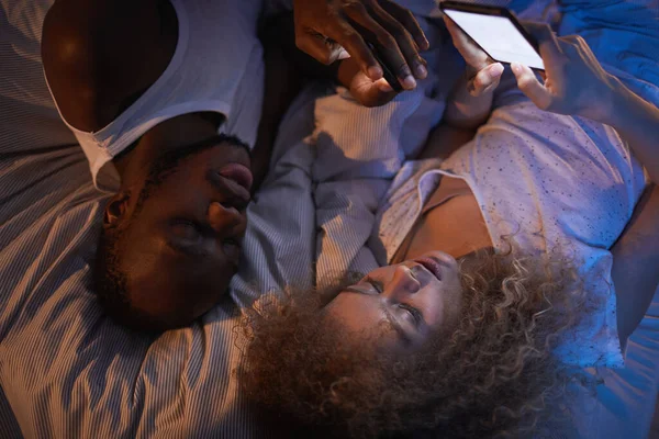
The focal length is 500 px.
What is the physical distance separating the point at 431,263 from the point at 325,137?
496mm

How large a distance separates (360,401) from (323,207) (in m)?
0.54

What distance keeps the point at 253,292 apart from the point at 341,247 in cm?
21

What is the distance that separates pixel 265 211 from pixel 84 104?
0.45 m

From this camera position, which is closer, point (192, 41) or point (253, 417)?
point (253, 417)

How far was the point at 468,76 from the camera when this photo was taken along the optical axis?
1.03 metres

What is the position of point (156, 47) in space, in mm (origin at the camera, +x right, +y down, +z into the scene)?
(-381, -379, 1104)

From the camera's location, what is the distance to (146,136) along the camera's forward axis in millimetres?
1100

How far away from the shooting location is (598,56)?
108 cm

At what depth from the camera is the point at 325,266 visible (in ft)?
3.61

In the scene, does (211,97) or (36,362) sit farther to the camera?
(211,97)

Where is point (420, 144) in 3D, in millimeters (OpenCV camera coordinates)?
(231, -191, 1275)

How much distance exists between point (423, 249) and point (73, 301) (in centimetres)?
73

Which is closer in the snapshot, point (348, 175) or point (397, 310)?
point (397, 310)

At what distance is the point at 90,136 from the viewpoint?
1.07 meters

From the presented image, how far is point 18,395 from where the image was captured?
945mm

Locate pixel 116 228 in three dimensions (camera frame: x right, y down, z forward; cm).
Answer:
(-42, 2, 98)

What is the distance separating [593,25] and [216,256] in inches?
37.9

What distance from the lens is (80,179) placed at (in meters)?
1.24

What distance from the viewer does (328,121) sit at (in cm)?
126

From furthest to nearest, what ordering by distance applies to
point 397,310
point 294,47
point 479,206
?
point 294,47, point 479,206, point 397,310

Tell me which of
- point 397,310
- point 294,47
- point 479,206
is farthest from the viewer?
point 294,47

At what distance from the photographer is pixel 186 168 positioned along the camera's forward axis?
100 cm
